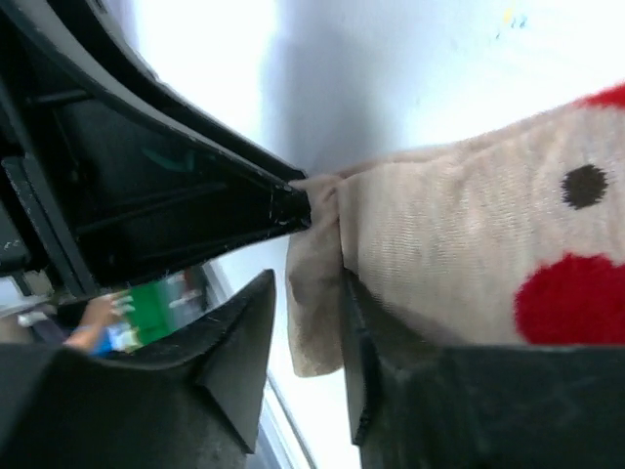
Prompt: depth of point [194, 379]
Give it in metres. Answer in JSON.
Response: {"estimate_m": 0.063}

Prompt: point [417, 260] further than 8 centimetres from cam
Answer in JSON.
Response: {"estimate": true}

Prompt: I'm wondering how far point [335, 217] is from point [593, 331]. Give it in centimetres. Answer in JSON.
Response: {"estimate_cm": 8.7}

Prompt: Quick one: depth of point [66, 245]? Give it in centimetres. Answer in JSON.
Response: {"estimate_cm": 11.7}

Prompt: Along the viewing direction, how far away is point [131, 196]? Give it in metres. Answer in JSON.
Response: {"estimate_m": 0.128}

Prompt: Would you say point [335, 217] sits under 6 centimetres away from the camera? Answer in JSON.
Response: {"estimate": false}

